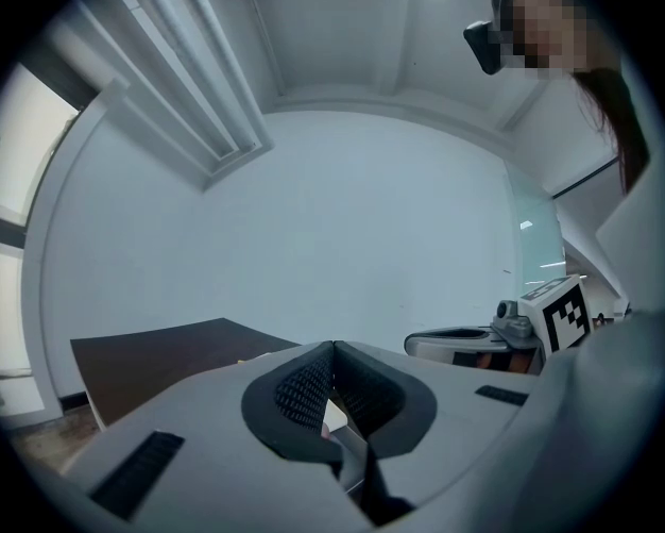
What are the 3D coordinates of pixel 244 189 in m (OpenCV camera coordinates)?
(-0.657, -0.575, 1.048)

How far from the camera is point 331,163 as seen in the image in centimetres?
103.1

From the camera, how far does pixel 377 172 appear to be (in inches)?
39.34

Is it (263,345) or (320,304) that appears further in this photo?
(320,304)

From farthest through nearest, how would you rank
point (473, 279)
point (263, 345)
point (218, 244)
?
point (218, 244)
point (473, 279)
point (263, 345)

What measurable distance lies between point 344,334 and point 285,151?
4.533 feet

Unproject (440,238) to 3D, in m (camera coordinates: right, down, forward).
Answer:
(0.694, -0.177, 0.912)

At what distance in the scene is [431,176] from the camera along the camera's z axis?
0.979 m

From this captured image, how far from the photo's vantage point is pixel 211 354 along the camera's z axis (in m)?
0.479

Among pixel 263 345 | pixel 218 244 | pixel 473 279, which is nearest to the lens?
pixel 263 345

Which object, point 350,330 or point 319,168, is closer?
point 350,330

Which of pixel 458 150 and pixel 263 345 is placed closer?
pixel 263 345

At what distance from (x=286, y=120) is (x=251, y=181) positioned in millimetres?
731

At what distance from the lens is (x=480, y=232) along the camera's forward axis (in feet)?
2.957

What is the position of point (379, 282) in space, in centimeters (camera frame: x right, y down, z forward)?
(27.1, 9.2, 89.6)

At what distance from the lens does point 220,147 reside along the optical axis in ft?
3.533

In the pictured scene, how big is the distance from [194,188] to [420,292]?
1.838 meters

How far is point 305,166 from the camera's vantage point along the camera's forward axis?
1.040 metres

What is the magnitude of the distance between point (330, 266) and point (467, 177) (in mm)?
1319

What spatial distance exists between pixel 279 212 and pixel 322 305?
2.157ft

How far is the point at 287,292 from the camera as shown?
3.016 ft

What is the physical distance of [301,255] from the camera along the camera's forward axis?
944 mm

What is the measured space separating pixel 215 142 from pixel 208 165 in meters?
0.222
